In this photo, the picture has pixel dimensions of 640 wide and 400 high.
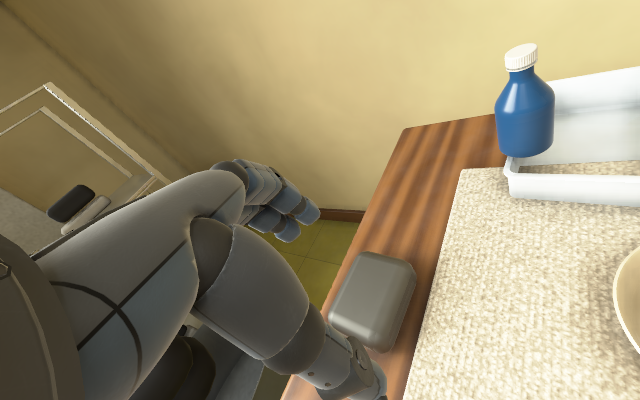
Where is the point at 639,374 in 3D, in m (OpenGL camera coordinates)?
(0.257, -0.140, -0.210)

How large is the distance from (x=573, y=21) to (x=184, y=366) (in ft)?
4.19

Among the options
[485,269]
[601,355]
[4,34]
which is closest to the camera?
[601,355]

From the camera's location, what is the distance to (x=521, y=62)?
27.4cm

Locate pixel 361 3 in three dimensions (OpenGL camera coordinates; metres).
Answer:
(0.106, 0.503, -0.668)

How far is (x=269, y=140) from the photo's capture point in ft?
4.34

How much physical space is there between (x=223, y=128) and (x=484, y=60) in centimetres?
122.2

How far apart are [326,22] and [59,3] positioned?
139.2cm

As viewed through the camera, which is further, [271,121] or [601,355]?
[271,121]

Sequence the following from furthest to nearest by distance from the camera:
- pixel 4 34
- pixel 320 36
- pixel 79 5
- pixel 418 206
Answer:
pixel 4 34 > pixel 79 5 > pixel 320 36 > pixel 418 206

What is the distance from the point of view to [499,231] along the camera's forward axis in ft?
1.11

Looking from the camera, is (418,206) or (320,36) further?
(320,36)

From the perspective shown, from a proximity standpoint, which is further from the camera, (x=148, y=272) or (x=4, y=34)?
(x=4, y=34)

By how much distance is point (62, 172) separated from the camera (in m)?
1.63

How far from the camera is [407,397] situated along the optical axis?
0.27 metres

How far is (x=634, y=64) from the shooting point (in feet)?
1.75

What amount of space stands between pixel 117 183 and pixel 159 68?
1015 mm

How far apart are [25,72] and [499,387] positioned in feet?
8.00

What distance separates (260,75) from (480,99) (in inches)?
29.99

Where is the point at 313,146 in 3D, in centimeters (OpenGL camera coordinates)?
(-3.0, 24.7, -120.2)

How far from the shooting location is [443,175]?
46.9 cm

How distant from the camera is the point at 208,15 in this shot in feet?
2.97

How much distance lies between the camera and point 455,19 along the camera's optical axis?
0.61m
